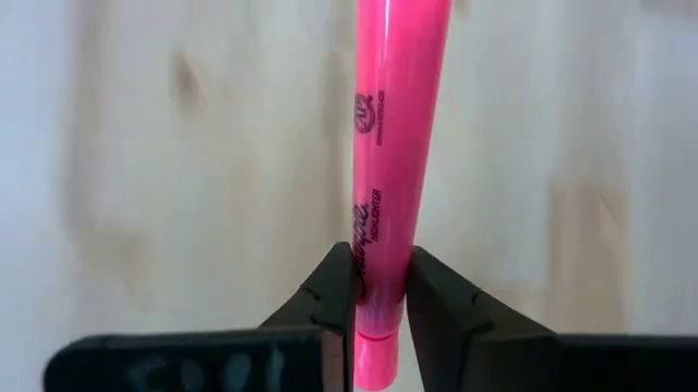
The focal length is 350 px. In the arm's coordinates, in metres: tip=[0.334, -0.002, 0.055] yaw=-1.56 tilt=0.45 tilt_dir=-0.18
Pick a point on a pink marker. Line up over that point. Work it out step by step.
Pink marker: at (394, 163)
Where the gripper would land: (384, 260)
Offset right in the picture ≈ -0.005 m, ignoring height (the point only appears right of the landing spot because of the viewpoint)
Offset up in the picture ≈ 0.023 m
Picture right, in the arm's axes = (cos(yaw), sin(yaw)) = (cos(-1.56), sin(-1.56)) = (0.011, -1.000)
Picture up, in the arm's axes = (-sin(yaw), cos(yaw)) = (1.000, 0.011)
Move = offset right · picture right + offset up · picture up = -0.005 · (0.011, -1.000) + 0.023 · (1.000, 0.011) = (0.023, 0.005) m
Target = tip + move = (0.334, -0.002) + (0.023, 0.005) = (0.357, 0.003) m
Length of the move = √(0.023² + 0.005²) = 0.024 m
Lined up already (within 0.02 m)? 0.024 ≥ 0.02, so no
